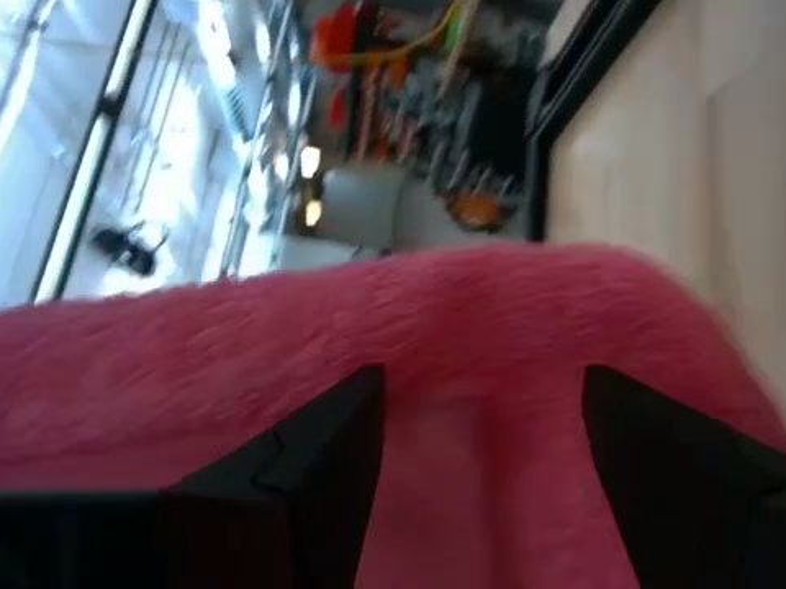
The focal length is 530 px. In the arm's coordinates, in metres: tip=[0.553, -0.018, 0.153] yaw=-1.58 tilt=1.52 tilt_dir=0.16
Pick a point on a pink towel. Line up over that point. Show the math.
Pink towel: pixel (460, 328)
Going straight down, the gripper lands at: (495, 391)
Gap right in the image ≈ 0.013 m, after correcting for the viewing angle (in raw pixels, the point is left of the landing spot)
Gap up in the image ≈ 0.001 m
Image right, in the arm's axes = (cos(yaw), sin(yaw)) = (cos(-1.58), sin(-1.58)) = (-0.009, -1.000)
Image up, in the arm's axes = (-sin(yaw), cos(yaw)) = (1.000, -0.009)
Move = gap right × image right + gap up × image up = 0.013 × (-0.009, -1.000) + 0.001 × (1.000, -0.009) = (0.001, -0.013) m
Goal = tip + move = (0.553, -0.018) + (0.001, -0.013) = (0.554, -0.031) m
Distance to move = √(0.001² + (-0.013)²) = 0.013 m
Lined up before the move (within 0.02 m)? 0.013 < 0.02, so yes
